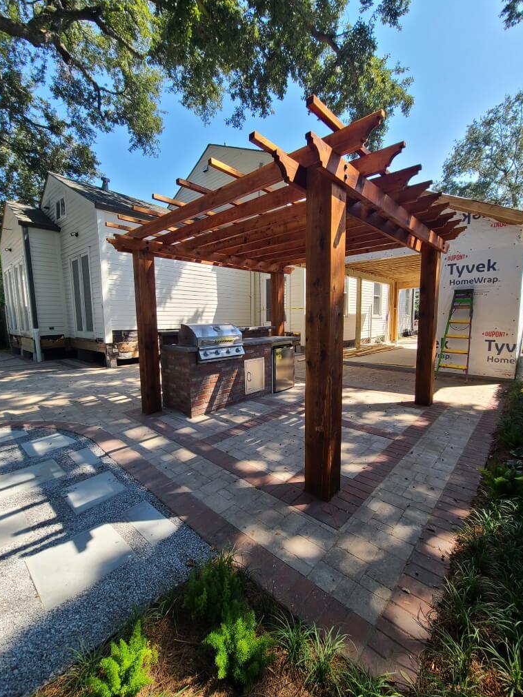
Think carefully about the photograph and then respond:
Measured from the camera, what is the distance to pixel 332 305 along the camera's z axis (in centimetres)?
227

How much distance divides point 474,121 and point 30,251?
24.9 m

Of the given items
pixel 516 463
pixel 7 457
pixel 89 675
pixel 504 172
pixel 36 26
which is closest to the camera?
pixel 89 675

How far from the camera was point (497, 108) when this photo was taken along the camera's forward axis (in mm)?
17076

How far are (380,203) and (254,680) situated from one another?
3320 millimetres

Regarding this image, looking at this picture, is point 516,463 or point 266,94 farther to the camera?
point 266,94

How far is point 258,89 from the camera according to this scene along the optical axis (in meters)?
8.41

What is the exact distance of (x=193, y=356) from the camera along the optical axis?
426 centimetres

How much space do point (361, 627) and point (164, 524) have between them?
4.81 ft

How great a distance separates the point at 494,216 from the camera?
5724 mm

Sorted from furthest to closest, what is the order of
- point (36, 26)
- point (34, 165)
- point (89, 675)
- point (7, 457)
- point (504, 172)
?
point (504, 172) → point (34, 165) → point (36, 26) → point (7, 457) → point (89, 675)

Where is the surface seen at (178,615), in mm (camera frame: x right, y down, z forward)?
(-433, 1387, 1499)

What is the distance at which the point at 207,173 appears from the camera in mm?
12665

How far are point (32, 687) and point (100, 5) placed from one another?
587 inches

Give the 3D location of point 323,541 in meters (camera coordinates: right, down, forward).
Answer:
(0.43, 1.35, 2.01)

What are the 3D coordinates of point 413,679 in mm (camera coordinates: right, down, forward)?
(640, 1396, 1217)

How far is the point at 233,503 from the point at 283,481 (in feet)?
1.83

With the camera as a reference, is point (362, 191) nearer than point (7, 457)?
Yes

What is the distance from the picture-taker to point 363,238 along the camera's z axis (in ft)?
14.8

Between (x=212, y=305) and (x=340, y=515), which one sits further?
(x=212, y=305)

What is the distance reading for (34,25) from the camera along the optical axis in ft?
27.3

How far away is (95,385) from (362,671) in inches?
269

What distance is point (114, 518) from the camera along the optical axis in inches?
90.9
